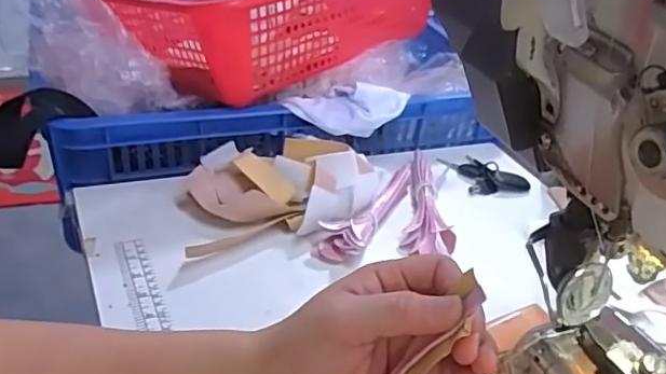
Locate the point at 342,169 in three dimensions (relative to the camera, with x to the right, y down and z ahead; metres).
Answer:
(0.011, -0.017, 0.621)

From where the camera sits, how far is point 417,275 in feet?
0.994

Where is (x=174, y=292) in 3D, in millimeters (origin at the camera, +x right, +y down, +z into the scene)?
(-132, 89, 519)

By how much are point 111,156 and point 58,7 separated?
0.521ft

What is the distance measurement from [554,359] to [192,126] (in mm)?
512

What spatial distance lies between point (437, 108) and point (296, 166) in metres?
0.263

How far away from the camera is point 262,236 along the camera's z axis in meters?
0.596

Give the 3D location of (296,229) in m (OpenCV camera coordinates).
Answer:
(-0.035, 0.042, 0.608)

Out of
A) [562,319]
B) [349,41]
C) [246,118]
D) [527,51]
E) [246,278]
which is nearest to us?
[527,51]

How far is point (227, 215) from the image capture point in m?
0.600

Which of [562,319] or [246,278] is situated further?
[246,278]

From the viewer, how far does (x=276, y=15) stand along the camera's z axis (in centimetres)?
67.8

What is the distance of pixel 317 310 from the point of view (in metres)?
0.295

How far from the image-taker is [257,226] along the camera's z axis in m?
0.602

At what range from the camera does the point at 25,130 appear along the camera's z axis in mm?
626

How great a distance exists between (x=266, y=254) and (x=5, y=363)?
10.97 inches

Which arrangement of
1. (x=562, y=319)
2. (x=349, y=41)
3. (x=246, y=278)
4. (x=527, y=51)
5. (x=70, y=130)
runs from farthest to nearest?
(x=349, y=41) → (x=70, y=130) → (x=246, y=278) → (x=562, y=319) → (x=527, y=51)

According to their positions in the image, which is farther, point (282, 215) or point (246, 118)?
point (246, 118)

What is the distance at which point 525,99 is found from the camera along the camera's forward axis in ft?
0.700

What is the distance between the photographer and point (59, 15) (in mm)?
659

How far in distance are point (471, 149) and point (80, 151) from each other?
0.482 metres

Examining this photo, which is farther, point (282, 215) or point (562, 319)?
point (282, 215)

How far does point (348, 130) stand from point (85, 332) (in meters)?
0.426
